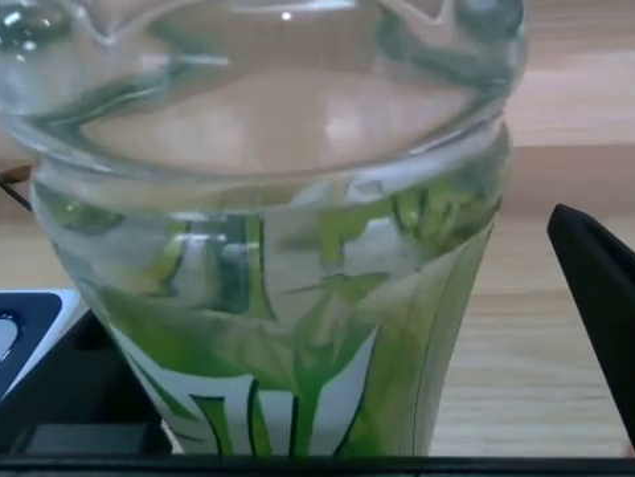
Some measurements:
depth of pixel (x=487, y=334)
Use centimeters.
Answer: roughly 23.0 centimeters
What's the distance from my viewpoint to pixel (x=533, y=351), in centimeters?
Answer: roughly 21.7 centimeters
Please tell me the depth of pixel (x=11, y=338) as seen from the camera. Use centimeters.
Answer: roughly 16.5 centimeters
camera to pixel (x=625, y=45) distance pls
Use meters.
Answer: roughly 0.349 meters
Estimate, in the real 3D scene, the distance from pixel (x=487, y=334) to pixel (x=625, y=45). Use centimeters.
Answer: roughly 30.5 centimeters
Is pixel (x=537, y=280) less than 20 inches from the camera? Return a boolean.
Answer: true
